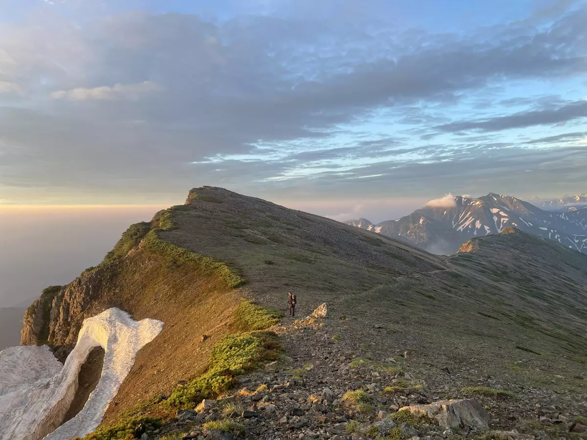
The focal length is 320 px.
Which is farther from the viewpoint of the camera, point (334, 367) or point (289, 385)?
point (334, 367)

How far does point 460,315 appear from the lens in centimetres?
4772

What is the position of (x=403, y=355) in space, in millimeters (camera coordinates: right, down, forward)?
(6902, 8501, 20406)

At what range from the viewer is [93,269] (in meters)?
59.6

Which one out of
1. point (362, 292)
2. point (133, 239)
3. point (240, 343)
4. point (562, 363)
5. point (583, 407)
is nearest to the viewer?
point (583, 407)

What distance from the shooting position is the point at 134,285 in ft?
160

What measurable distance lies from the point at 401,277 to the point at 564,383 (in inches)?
1974

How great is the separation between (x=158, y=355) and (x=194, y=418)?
18.6m

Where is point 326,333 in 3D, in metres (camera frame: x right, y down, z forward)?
(2.26, 7.78, 22.22)

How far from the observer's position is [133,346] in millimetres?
33344

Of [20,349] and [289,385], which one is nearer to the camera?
[289,385]

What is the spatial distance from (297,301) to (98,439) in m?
21.5

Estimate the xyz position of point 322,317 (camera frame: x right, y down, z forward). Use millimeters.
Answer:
(2334, 7785, 26031)

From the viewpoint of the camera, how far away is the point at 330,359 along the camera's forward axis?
17.8 m

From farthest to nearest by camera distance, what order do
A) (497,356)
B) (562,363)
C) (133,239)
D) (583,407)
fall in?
(133,239), (562,363), (497,356), (583,407)

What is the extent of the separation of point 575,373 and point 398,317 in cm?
1407

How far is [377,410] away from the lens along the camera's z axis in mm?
11727

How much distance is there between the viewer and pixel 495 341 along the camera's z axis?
35.2 metres

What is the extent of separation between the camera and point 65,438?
19.9 meters

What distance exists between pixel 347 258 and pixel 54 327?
187 feet

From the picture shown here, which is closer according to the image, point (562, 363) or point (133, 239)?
point (562, 363)

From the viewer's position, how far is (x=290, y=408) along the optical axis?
1202 cm

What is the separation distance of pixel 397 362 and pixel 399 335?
25.8 ft
